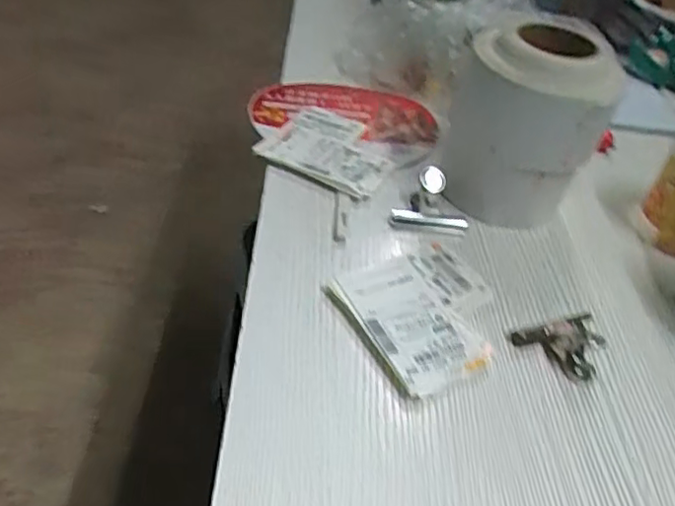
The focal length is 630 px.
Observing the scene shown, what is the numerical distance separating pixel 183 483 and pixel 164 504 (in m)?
0.044

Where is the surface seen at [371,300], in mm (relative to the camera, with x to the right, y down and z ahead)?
(29, 41, 542)

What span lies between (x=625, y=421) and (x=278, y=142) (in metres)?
0.434

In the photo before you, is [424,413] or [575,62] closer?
[424,413]

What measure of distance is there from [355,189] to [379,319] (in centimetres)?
18.1

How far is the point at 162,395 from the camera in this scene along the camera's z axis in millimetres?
1150

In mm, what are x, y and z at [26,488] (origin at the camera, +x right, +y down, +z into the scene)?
(-525, 398, 1058)

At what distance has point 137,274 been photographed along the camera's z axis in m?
1.418

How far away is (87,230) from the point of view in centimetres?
152.6

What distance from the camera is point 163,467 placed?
1.087 metres

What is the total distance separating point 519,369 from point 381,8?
55.8 centimetres

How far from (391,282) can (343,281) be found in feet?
0.138

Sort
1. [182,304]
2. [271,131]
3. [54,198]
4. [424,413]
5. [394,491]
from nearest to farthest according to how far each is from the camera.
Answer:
1. [394,491]
2. [424,413]
3. [271,131]
4. [182,304]
5. [54,198]

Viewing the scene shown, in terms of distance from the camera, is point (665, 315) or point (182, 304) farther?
point (182, 304)

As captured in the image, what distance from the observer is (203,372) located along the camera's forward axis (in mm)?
1167

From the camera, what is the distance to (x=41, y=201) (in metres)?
1.578

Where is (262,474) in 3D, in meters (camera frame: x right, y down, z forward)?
(-0.050, 0.147, 0.416)

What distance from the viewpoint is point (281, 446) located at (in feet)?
1.427

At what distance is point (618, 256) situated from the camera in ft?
2.131

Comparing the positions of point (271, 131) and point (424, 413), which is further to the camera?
point (271, 131)

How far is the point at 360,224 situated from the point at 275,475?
285mm

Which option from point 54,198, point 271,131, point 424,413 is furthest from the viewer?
point 54,198

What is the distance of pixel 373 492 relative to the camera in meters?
0.423
